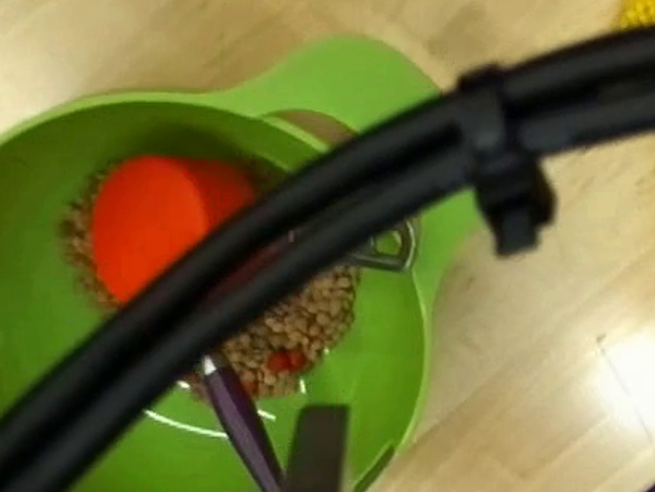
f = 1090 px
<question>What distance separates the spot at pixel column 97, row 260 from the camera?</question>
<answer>452 millimeters</answer>
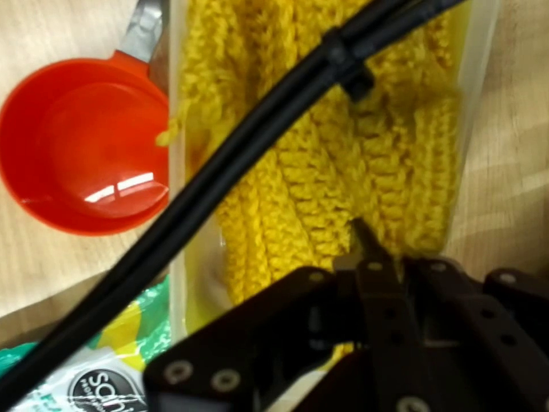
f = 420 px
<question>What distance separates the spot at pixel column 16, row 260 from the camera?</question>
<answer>241 millimeters</answer>
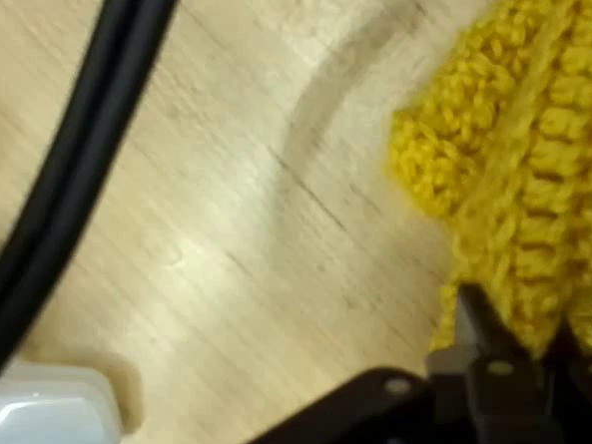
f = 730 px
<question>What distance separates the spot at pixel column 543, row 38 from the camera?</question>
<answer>170 millimeters</answer>
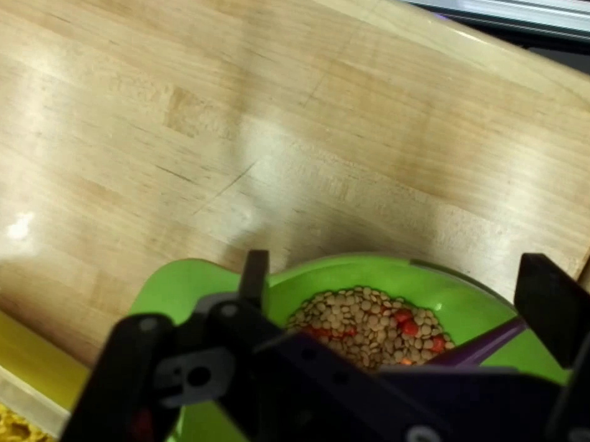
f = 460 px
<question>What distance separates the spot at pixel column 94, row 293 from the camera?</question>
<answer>312 millimeters</answer>
